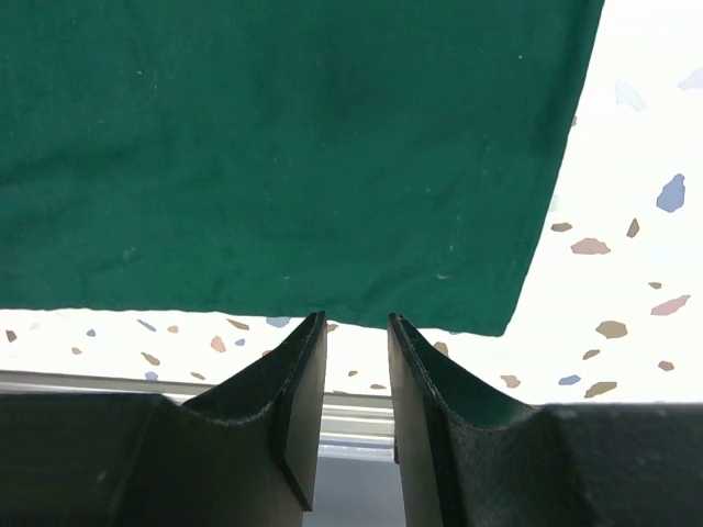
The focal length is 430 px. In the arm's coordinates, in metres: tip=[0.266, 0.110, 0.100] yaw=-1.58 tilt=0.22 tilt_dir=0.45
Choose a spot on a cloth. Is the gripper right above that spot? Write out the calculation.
Cloth: at (271, 158)
Where the gripper would land: (375, 194)
Error right in the image ≈ -0.051 m
Error up in the image ≈ 0.019 m
Image right, in the arm's axes = (cos(yaw), sin(yaw)) = (cos(-1.58), sin(-1.58)) = (-0.009, -1.000)
Image up, in the arm's axes = (-sin(yaw), cos(yaw)) = (1.000, -0.009)
Move = error right * image right + error up * image up = -0.051 * (-0.009, -1.000) + 0.019 * (1.000, -0.009) = (0.019, 0.051) m
Target = tip + move = (0.266, 0.110) + (0.019, 0.051) = (0.285, 0.161) m
Distance to move = sqrt(0.019^2 + 0.051^2) = 0.054 m
Lined up (within 0.02 m)? 0.054 >= 0.02, so no
